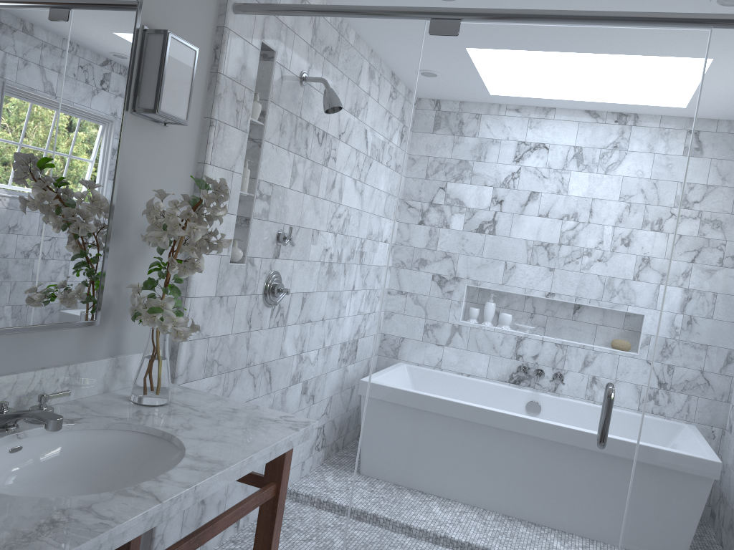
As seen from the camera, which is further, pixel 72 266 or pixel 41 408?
pixel 72 266

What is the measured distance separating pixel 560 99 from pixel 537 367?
2.87 m

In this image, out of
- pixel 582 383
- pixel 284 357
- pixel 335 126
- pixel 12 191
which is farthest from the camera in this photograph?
pixel 335 126

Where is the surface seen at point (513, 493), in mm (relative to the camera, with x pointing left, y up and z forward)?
(-1084, -1614, 4700)

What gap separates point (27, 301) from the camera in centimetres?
165

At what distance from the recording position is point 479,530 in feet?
14.5

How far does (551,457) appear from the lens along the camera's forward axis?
15.5 feet

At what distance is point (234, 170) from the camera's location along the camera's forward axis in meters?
5.58

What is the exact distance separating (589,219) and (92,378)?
533cm

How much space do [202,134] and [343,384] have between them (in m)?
3.71

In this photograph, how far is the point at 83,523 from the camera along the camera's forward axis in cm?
116

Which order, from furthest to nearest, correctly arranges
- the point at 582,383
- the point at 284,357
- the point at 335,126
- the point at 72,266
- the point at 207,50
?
the point at 335,126 > the point at 582,383 > the point at 284,357 > the point at 207,50 > the point at 72,266

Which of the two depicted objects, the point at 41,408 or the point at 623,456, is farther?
the point at 623,456

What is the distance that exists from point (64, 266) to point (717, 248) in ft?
19.2

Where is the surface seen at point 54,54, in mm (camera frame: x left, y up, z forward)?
(790, 558, 1608)

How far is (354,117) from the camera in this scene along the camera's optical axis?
21.0 ft

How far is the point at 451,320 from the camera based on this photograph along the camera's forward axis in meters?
6.11

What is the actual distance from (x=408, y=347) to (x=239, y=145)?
246 centimetres

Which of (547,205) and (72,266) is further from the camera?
(547,205)

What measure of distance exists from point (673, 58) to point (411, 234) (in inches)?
127

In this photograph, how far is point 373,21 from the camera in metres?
6.50

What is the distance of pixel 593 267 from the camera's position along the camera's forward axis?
19.8 feet

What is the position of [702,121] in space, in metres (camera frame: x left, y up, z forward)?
(-3.38, 1.55, 6.41)
